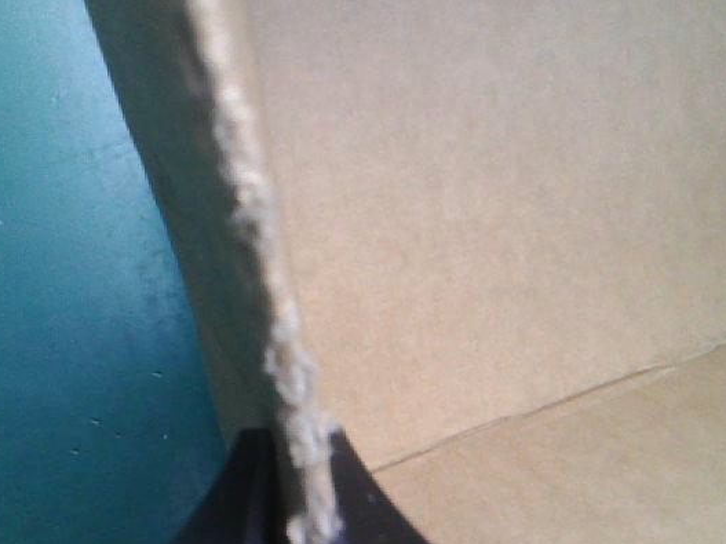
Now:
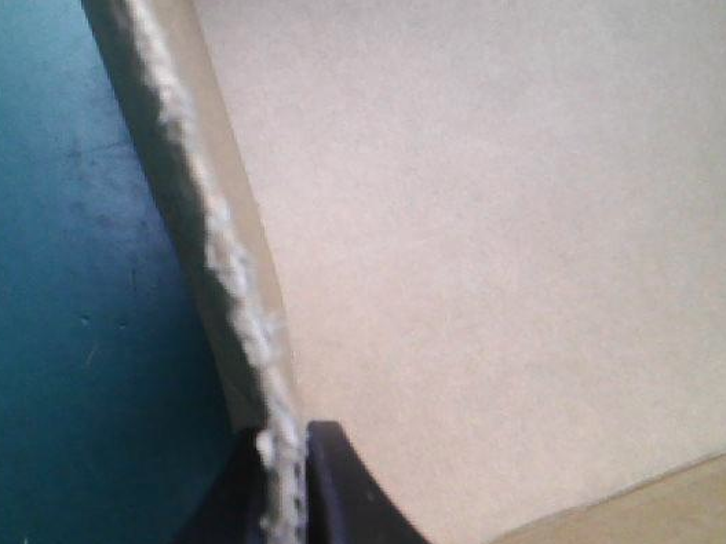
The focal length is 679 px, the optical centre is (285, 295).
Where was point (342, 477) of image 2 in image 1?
on the gripper
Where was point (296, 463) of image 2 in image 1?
moved
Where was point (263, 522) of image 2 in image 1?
on the gripper
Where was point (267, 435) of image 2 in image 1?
moved
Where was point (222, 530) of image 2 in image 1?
on the gripper
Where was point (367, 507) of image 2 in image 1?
on the gripper
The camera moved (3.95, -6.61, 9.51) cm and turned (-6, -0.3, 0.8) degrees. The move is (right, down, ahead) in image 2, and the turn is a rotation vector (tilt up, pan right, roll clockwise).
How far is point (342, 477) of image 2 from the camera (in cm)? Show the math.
Same point in image 1: it moves with the camera, so can't triangulate
Depth by eye ≈ 9.5 cm
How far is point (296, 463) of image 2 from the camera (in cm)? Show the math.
Same point in image 1: it moved, so can't triangulate
Depth by eye ≈ 9.2 cm
